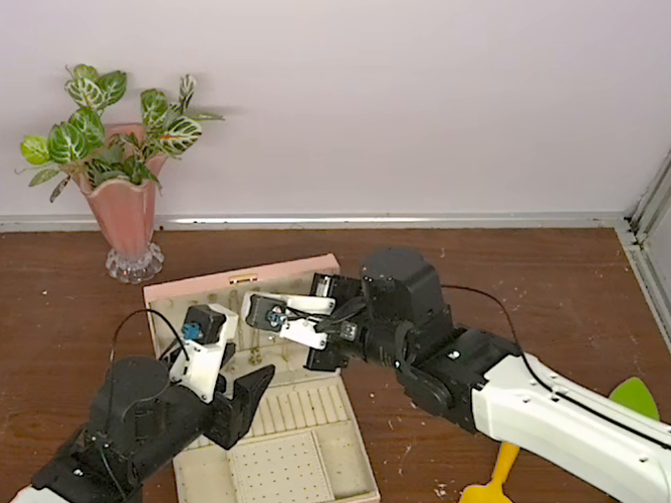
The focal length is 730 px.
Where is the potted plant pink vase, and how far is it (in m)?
(118, 167), 1.034 m
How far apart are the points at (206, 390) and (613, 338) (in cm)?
69.0
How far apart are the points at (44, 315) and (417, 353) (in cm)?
67.5
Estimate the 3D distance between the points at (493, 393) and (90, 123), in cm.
64.2
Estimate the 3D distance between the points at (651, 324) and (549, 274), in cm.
16.3
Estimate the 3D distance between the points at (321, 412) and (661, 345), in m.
0.547
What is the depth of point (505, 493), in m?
0.926
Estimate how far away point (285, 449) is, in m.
0.889
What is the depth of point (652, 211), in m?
1.221
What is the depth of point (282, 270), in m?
0.845
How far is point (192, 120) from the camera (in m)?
0.963
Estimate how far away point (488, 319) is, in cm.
110.9
